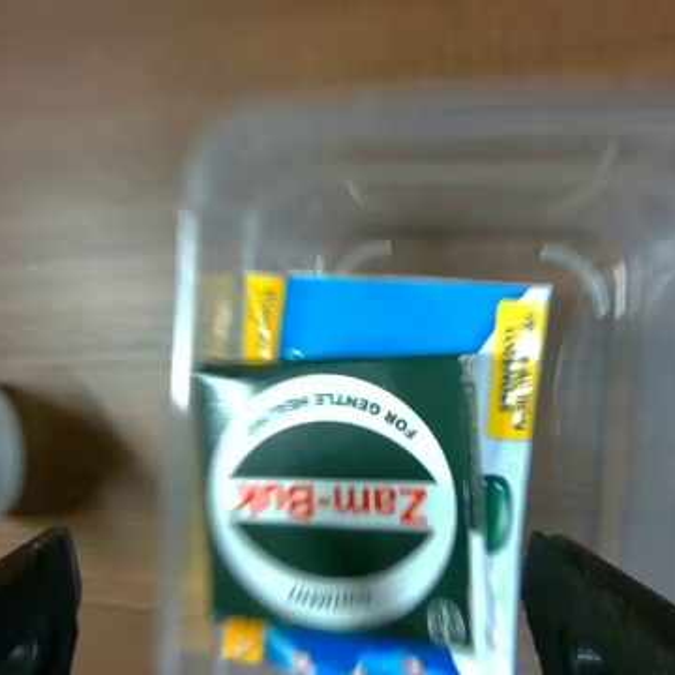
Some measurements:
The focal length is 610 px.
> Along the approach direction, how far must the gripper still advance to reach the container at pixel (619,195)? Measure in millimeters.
148
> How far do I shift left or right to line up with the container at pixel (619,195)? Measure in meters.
right: 0.108
